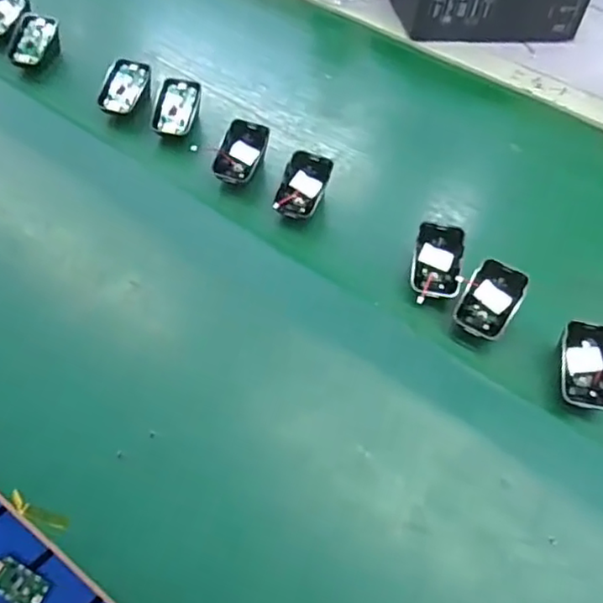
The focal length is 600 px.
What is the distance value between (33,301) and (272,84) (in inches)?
15.26

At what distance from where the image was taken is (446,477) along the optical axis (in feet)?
1.44

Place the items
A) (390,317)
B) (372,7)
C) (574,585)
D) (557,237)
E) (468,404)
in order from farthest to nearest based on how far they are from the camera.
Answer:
1. (372,7)
2. (557,237)
3. (390,317)
4. (468,404)
5. (574,585)

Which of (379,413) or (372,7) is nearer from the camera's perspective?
(379,413)

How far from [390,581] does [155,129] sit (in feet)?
1.62

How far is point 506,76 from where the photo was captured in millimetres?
752

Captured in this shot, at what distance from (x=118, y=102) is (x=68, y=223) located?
174 millimetres

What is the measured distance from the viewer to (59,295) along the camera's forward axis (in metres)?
0.52

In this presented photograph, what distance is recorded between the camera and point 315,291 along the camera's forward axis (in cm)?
55.1

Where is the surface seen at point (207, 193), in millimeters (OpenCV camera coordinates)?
(-96, -110, 606)

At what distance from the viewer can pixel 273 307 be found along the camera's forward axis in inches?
21.04

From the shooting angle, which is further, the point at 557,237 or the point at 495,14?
the point at 495,14

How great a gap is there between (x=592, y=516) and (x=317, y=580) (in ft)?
0.66

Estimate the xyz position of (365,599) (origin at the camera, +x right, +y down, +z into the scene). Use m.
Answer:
(0.043, 0.200, 0.401)

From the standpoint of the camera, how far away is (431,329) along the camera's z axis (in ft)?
1.71

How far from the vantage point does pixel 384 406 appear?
477mm

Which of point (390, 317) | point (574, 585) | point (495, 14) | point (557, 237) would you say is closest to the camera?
point (574, 585)

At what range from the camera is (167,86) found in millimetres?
647

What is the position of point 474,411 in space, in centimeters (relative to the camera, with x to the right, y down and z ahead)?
(13.8, 8.7, 47.2)

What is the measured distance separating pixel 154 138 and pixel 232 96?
0.11m

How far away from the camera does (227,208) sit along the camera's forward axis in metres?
0.60

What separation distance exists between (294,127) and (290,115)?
22 mm

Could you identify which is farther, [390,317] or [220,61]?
[220,61]
